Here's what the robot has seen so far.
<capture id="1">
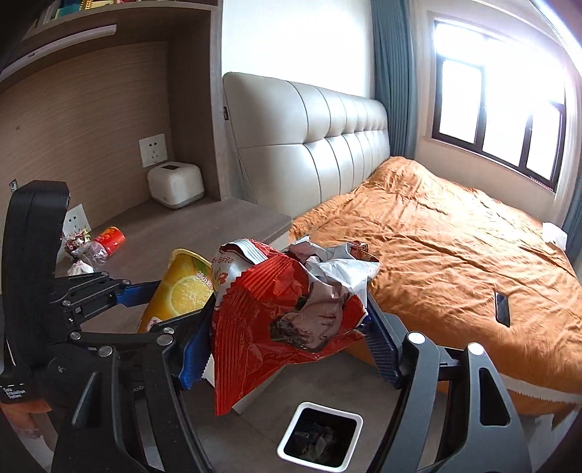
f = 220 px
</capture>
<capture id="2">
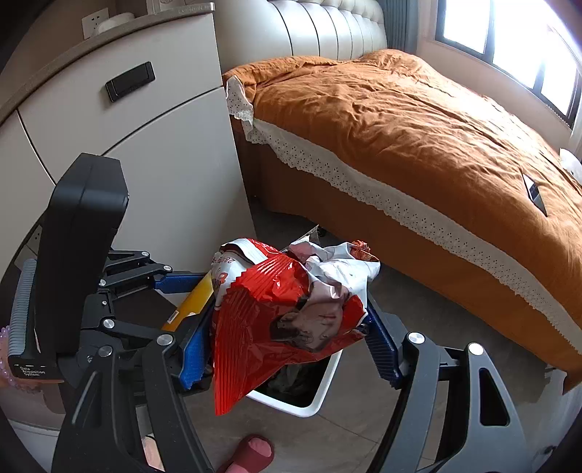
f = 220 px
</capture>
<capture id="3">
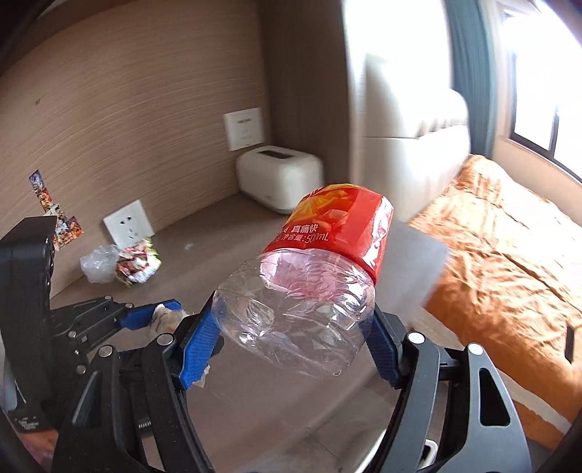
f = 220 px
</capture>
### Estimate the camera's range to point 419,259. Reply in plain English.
Maybe 289 millimeters.

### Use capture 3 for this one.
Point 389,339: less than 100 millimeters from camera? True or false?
True.

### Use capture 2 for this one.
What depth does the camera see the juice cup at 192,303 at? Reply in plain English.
I'd estimate 147 millimeters.

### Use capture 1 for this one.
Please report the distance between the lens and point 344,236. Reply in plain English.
I'd say 867 millimeters.

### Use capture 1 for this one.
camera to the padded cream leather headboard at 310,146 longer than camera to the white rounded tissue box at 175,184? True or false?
True.

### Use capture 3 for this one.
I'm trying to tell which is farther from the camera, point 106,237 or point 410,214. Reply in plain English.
I'd go with point 410,214.

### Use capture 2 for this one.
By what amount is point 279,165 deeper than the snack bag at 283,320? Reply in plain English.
Approximately 535 millimeters.

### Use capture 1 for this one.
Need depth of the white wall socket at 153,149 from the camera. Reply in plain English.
About 519 millimeters.

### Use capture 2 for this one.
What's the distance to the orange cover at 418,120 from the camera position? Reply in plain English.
Maybe 459 millimeters.

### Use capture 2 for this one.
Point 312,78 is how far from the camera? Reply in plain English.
Maybe 608 millimeters.

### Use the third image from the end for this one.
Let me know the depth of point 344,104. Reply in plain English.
About 1014 millimeters from the camera.

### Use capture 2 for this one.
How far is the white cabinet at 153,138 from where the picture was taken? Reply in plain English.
The depth is 275 millimeters.

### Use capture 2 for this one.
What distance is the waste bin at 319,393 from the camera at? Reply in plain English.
318 millimeters.

